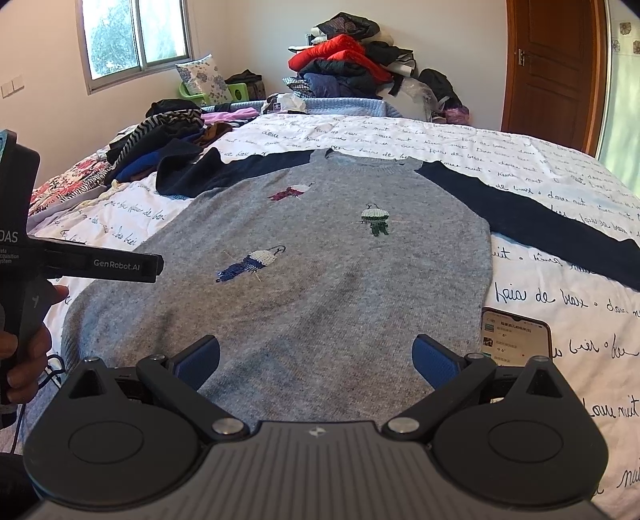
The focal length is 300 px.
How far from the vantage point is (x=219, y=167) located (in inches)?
21.64

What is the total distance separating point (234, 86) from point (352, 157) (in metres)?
2.418

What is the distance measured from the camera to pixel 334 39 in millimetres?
1574

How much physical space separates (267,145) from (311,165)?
18.5 cm

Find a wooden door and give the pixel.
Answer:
(556, 60)

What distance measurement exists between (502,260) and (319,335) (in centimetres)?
22.5

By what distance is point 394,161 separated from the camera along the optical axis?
1.674 feet

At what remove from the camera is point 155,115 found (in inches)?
24.92

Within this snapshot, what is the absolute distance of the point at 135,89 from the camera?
172.2 centimetres

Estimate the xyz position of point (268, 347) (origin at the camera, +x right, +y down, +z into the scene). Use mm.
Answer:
(-37, 59, 218)

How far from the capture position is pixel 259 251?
33.2 cm

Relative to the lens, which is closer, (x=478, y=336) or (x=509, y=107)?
(x=478, y=336)

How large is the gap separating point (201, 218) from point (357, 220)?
21.7 centimetres

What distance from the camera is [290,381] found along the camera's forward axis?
0.203m

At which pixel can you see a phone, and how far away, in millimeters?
[516,336], 209 millimeters

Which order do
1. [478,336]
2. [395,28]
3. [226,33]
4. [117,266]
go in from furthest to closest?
1. [226,33]
2. [395,28]
3. [478,336]
4. [117,266]

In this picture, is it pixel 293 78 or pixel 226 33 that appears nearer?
pixel 293 78

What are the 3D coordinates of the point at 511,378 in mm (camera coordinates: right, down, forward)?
(60, 34, 74)

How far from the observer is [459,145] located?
1.960ft
